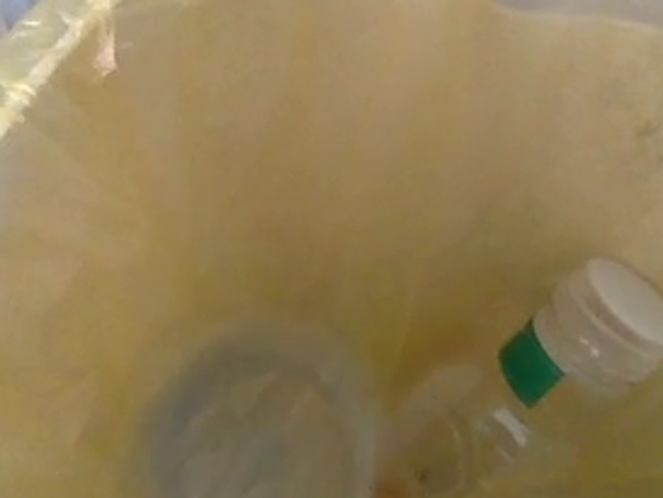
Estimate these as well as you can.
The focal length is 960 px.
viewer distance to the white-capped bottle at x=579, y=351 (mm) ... 309
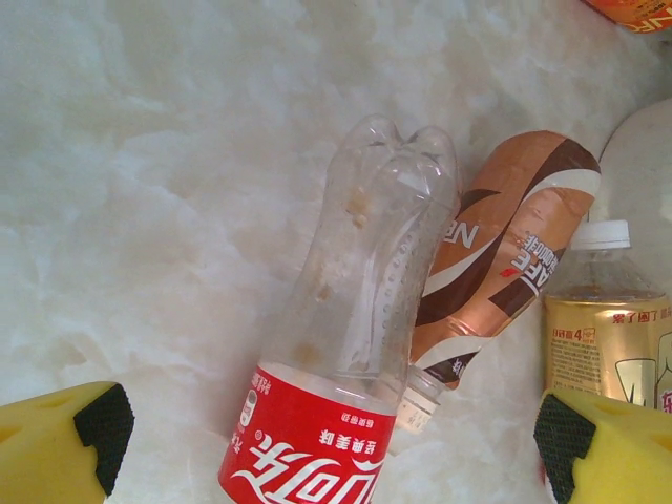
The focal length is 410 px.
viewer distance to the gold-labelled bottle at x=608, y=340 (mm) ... 229
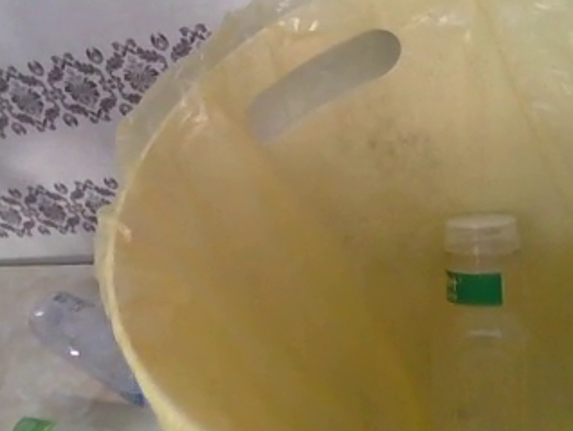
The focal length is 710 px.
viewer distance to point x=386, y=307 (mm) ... 435
